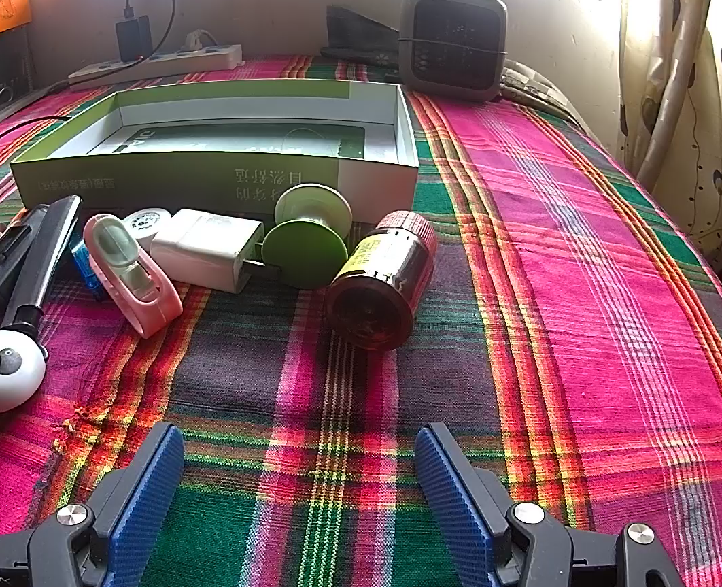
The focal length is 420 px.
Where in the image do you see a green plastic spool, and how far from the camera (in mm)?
(309, 239), 157 mm

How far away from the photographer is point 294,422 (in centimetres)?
12.6

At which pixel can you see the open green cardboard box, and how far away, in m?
(190, 171), 0.191 m

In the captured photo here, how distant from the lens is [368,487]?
112mm

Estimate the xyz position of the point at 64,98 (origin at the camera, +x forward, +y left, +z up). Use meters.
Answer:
(0.429, 0.395, 0.286)

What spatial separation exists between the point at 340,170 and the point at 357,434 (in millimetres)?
121

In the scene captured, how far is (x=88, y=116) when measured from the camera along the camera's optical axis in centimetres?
25.7

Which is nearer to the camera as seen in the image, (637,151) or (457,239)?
(457,239)

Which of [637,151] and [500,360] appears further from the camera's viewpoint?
[637,151]

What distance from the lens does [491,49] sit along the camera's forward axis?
0.386 m

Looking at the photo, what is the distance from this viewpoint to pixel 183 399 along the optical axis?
0.126m

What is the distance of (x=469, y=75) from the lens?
0.408 metres

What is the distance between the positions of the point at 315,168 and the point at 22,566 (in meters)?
0.186

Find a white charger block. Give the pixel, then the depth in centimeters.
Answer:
(207,249), 15.5 centimeters

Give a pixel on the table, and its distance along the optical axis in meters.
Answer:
[571, 344], 0.164 meters

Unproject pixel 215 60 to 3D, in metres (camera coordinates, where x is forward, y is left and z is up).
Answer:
(0.468, 0.178, 0.312)

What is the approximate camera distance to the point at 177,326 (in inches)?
5.89

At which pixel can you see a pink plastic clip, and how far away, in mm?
[132,273], 138 mm

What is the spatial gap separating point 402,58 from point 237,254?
14.76 inches

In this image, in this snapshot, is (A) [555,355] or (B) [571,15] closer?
(A) [555,355]

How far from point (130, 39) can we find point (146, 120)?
0.287m

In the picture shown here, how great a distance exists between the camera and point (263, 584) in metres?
0.087
